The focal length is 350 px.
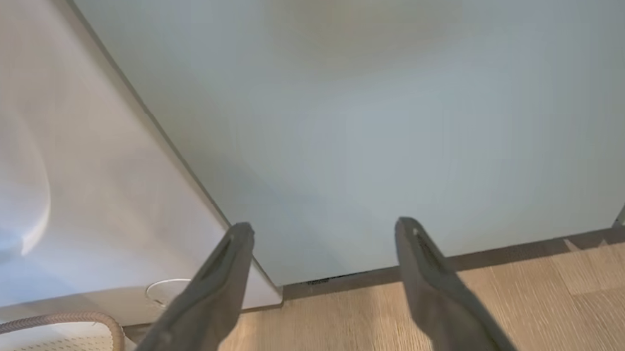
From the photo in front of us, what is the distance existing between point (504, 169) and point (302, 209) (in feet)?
0.63

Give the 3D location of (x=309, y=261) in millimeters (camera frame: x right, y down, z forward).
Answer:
(-3, 104, 410)

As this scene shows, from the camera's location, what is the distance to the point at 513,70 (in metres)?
0.24

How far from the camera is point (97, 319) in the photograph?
414 mm

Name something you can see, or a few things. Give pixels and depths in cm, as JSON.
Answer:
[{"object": "white front-loading washing machine", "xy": [51, 109], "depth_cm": 25.4}]

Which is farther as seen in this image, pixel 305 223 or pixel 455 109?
pixel 305 223

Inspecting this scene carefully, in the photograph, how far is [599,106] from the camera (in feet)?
0.86

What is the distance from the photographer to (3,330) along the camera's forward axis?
44.4cm

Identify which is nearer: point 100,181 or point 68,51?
point 68,51

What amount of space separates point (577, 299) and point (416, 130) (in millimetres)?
354

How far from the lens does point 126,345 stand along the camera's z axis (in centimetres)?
38.6

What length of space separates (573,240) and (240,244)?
1.809 feet

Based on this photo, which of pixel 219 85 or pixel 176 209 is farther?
pixel 176 209

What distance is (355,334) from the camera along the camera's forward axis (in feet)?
1.52

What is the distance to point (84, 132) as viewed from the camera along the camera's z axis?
269 mm

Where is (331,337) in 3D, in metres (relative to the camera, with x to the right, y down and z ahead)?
(0.027, 0.227, 0.471)

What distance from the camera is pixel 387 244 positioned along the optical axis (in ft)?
1.28

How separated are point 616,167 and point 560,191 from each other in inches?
2.06
